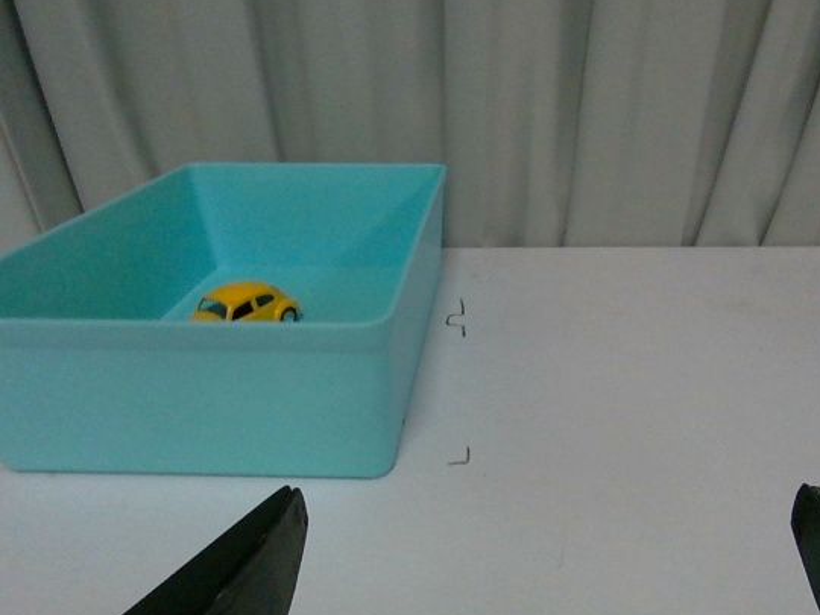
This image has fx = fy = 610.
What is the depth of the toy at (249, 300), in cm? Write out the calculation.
Actual span ≈ 7.6 cm
Edge pixels: (201, 300), (295, 301)
Span in pixels = sqrt((295 - 201)^2 + (301 - 300)^2) = 94 px
Depth = focal length * actual span / span in pixels = 610 * 7.6 / 94 = 49.3 cm
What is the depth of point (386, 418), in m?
0.325
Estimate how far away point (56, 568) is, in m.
0.303
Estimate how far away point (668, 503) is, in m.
0.341
